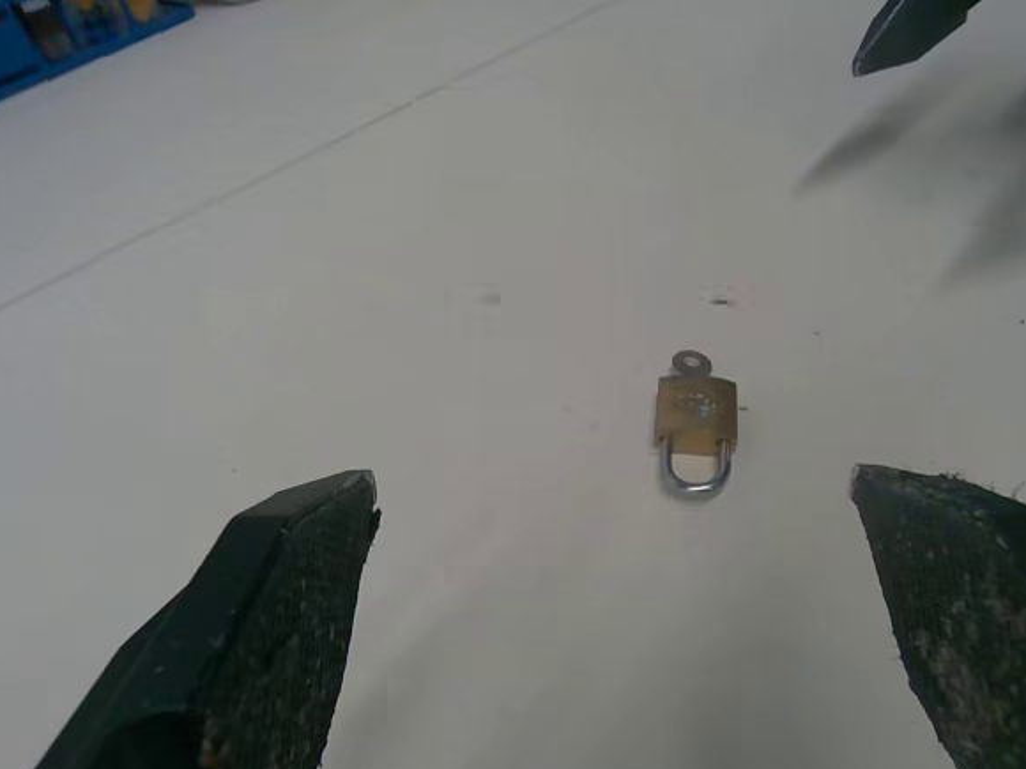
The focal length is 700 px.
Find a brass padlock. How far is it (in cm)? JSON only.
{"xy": [696, 405], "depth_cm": 19.6}
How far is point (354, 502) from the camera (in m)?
0.09
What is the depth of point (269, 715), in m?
0.07
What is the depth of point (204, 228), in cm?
31.9
